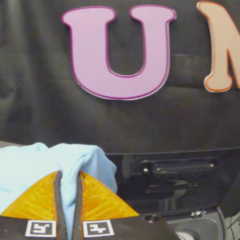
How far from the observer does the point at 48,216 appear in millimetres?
73

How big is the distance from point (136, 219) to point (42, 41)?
1.722 feet

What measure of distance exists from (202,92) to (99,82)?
0.971 ft

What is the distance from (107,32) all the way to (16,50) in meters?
0.280

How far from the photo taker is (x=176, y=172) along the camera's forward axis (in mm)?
316

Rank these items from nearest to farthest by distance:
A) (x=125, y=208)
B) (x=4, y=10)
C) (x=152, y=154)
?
(x=125, y=208), (x=152, y=154), (x=4, y=10)

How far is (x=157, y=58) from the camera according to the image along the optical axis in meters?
0.426

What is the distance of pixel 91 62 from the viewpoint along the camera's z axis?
1.459 feet

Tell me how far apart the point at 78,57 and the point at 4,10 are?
0.310 meters

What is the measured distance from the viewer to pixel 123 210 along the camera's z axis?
0.086m

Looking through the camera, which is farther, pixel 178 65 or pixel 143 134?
pixel 143 134

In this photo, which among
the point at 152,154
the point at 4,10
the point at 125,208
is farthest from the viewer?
the point at 4,10

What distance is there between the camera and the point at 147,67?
0.438 m

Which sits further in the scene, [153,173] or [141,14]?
[141,14]

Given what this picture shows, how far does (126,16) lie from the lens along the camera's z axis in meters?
0.392

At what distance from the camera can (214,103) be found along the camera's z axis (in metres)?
0.477

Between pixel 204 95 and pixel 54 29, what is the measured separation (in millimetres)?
477

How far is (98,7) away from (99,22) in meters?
0.053

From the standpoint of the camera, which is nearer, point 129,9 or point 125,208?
point 125,208

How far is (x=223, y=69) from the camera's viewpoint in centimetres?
41.8

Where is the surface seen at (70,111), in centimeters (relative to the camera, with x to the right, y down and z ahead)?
(-14.4, -2.9, 50.8)

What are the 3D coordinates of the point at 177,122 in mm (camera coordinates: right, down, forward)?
(168, 12, 500)

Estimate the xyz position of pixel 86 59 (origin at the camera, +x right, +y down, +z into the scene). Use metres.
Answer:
(-0.083, -0.184, 0.443)
